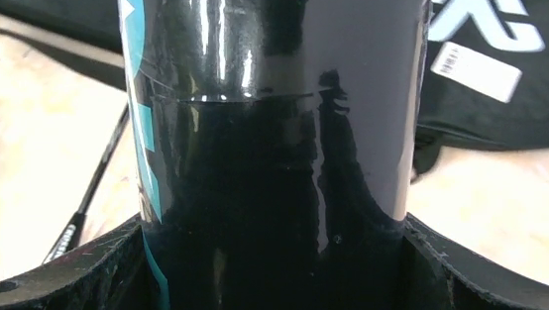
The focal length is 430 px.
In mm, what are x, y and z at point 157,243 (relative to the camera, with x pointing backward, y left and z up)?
(-90, 24, -18)

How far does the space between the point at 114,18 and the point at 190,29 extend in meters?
0.354

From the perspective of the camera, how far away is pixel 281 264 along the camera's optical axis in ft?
0.272

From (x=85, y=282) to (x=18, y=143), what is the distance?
33.5 centimetres

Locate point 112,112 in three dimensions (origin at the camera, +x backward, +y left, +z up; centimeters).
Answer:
(-36.1, 13.5, 3.6)

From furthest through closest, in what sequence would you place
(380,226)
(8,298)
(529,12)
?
(529,12), (380,226), (8,298)

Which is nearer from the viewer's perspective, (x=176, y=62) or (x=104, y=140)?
(x=176, y=62)

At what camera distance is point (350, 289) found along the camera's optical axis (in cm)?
8.9

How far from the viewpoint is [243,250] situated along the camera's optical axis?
82 mm

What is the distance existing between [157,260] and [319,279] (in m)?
0.035

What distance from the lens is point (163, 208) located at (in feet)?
0.276

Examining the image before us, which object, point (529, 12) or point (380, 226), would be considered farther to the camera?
point (529, 12)

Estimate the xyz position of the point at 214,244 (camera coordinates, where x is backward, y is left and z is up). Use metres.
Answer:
(-0.082, 0.011, -0.017)

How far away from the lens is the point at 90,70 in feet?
1.221

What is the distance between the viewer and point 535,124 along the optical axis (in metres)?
0.311

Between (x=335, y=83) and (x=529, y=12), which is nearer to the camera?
(x=335, y=83)

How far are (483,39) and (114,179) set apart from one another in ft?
1.046

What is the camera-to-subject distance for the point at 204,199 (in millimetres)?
79

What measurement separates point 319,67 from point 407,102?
23mm

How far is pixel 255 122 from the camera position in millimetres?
74

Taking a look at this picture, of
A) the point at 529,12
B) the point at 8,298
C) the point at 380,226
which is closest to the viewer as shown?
the point at 8,298

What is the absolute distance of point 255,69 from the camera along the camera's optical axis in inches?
2.79

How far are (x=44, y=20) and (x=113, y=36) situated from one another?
6.6 cm
